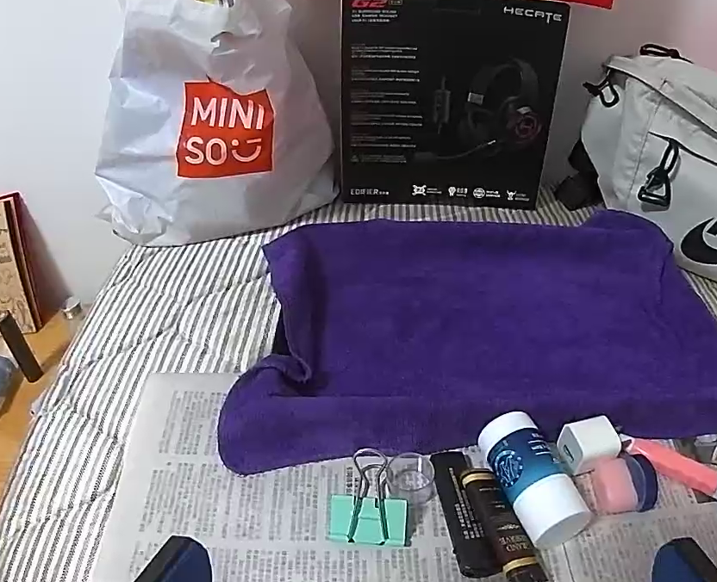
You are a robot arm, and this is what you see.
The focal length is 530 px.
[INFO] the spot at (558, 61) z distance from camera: 17.9 in.
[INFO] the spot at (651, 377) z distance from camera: 13.5 in.
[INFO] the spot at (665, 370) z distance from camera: 13.7 in.
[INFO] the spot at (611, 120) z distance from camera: 19.3 in.
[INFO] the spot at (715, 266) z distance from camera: 17.0 in.
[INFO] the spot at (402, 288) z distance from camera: 17.2 in.
